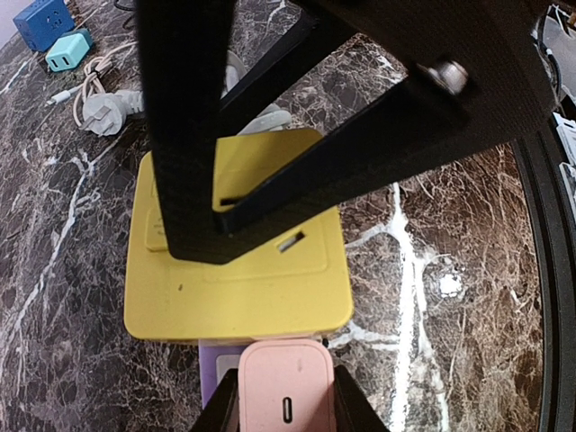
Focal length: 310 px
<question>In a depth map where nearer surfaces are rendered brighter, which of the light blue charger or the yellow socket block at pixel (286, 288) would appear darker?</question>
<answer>the light blue charger</answer>
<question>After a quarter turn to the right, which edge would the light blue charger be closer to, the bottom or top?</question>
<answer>top</answer>
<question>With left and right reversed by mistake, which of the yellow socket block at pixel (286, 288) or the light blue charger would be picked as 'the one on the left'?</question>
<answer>the yellow socket block</answer>
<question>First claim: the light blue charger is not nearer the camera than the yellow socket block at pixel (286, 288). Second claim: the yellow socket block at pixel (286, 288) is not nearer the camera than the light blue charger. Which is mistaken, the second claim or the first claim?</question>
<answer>the second claim</answer>
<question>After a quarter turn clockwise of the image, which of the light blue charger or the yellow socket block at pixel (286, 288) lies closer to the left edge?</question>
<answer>the yellow socket block</answer>
